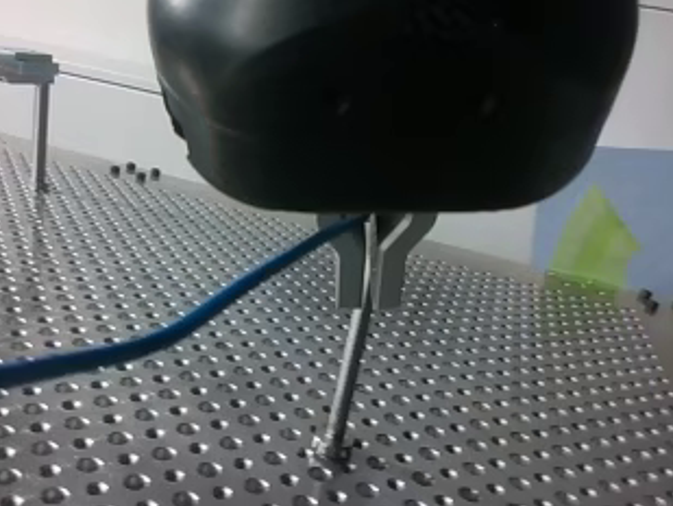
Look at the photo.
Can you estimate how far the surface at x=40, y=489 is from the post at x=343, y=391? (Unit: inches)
4.7 in
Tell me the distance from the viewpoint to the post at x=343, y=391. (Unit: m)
0.274 m
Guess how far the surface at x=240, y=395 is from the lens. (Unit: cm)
31.2 cm
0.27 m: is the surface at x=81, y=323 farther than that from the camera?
Yes
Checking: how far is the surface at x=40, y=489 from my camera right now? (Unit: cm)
22.9 cm
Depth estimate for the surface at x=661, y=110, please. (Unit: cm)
109.6 cm
